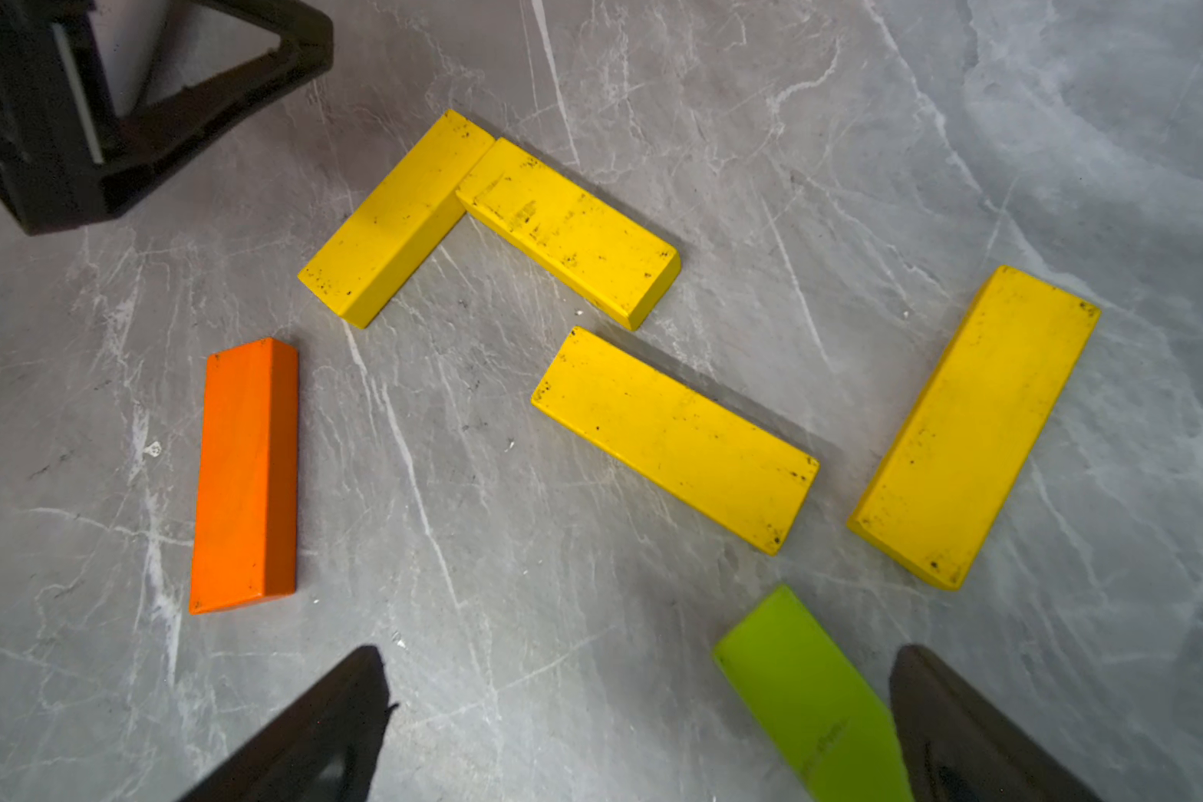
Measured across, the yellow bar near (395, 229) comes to 3 centimetres.
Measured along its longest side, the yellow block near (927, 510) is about 9 centimetres.
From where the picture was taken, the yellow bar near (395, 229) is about 20 centimetres away.
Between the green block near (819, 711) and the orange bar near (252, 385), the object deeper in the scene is the orange bar.
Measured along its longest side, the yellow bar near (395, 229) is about 9 centimetres.
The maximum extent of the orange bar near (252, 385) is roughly 9 centimetres.
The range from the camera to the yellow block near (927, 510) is 15 centimetres.
